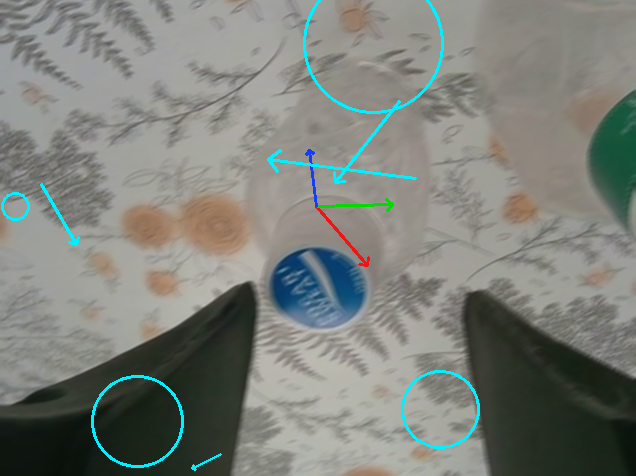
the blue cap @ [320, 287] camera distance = 13.7 centimeters.
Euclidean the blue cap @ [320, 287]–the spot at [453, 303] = 21.0 centimeters.
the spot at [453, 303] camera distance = 32.7 centimeters.
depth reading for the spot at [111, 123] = 29.8 centimeters.
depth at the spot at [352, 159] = 15.8 centimeters.
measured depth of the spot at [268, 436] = 40.1 centimeters.
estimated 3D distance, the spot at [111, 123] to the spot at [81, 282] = 11.1 centimeters.
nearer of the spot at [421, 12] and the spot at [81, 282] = The spot at [421, 12].
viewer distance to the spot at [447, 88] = 26.6 centimeters.
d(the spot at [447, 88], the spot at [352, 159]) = 13.2 centimeters.
